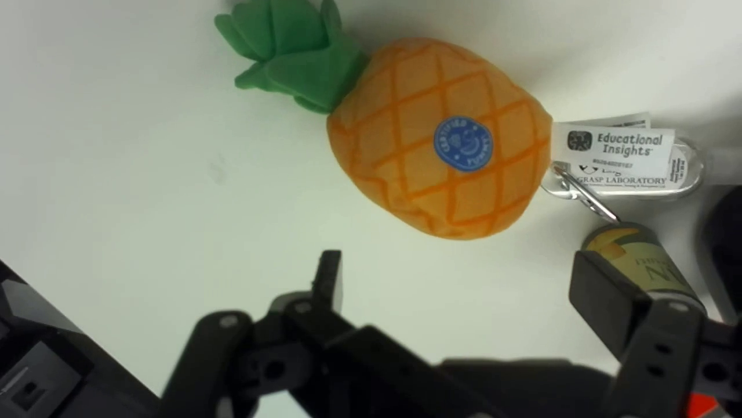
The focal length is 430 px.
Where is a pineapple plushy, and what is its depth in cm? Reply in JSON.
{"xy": [439, 129], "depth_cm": 16.7}
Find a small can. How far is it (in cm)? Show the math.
Position in the image: (624, 241)
Opposite edges: (601, 228), (697, 296)
Span in the image = √((697 - 601)² + (296 - 228)²) = 118 px
Physical span ≈ 6.2 cm
Distance = focal length · physical span / span in the image = 430 · 6.2 / 118 = 22.6 cm
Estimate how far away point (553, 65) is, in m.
0.219
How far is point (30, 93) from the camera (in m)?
0.280
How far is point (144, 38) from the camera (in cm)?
24.8
